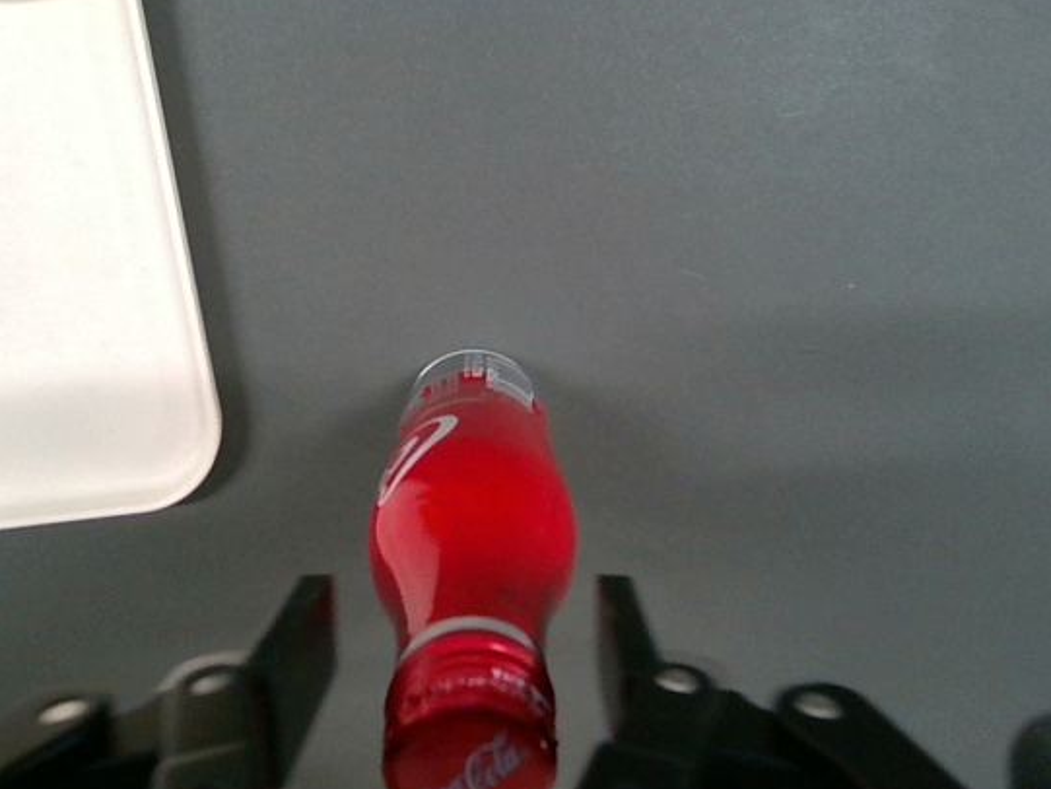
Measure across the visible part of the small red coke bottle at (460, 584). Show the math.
True size ≈ 3.9 cm
Endpoints: (377, 584), (566, 584)
Size in pixels = 566 - 377 = 189 px
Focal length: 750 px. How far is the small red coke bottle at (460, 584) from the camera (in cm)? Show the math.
Depth = focal length × true size / size in pixels = 750 × 3.9 / 189 = 15.5 cm
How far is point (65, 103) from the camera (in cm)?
25.3
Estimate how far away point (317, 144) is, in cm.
26.3
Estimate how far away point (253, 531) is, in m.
0.288
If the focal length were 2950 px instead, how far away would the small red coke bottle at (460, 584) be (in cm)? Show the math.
Depth = focal length × true size / size in pixels = 2950 × 3.9 / 189 = 60.9 cm
